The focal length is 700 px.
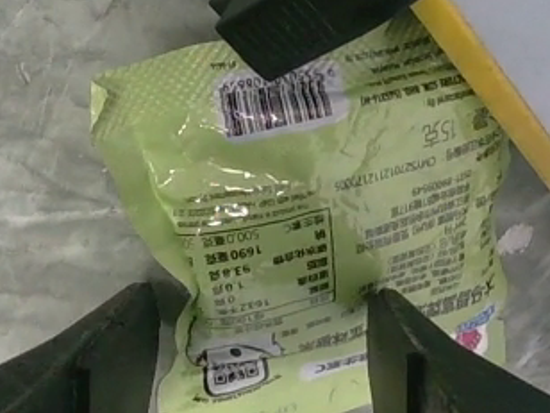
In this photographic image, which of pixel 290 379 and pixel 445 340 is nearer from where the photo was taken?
pixel 445 340

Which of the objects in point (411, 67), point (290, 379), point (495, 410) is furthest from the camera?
point (290, 379)

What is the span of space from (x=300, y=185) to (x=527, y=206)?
6.8cm

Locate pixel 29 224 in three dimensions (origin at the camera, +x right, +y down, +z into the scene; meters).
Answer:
(-0.049, 0.004, 0.141)

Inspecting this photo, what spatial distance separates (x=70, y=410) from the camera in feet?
0.32

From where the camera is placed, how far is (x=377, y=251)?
0.459 ft

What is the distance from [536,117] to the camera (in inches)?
4.79

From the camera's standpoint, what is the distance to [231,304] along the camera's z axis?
0.444 feet

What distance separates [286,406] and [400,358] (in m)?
0.07

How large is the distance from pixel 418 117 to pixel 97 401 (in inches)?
2.86

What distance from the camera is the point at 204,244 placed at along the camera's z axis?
12.7 cm

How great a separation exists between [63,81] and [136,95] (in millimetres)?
21

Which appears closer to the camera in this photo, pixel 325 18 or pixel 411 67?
pixel 325 18

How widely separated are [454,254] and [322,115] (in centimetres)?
4.8

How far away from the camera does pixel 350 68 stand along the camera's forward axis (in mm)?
123

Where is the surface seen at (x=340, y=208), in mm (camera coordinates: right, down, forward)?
(12, 0, 130)

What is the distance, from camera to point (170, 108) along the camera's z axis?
0.12 meters

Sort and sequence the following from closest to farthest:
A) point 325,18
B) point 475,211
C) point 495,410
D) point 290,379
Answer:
point 495,410 < point 325,18 < point 475,211 < point 290,379

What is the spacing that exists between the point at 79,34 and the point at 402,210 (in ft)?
0.22

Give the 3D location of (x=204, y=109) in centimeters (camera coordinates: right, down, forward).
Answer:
(-1.2, -1.6, 12.0)

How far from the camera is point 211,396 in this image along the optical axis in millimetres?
162

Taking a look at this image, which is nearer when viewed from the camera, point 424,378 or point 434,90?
point 424,378

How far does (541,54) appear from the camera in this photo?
11.2 cm
